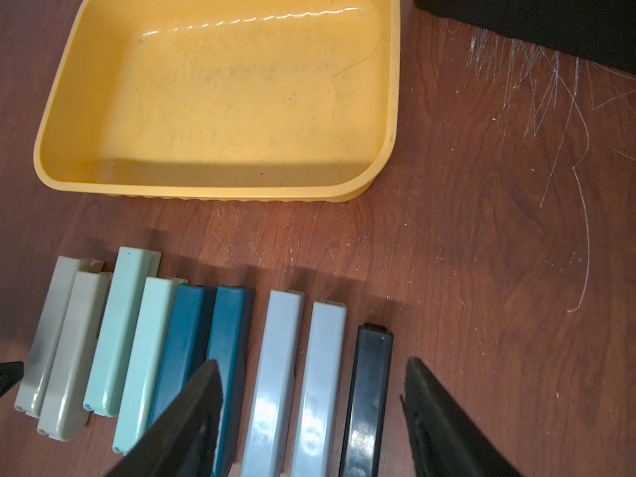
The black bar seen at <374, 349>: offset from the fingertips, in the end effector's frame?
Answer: 4.0 cm to the right, 9.5 cm down, 8.9 cm forward
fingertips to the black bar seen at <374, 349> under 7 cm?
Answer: nope
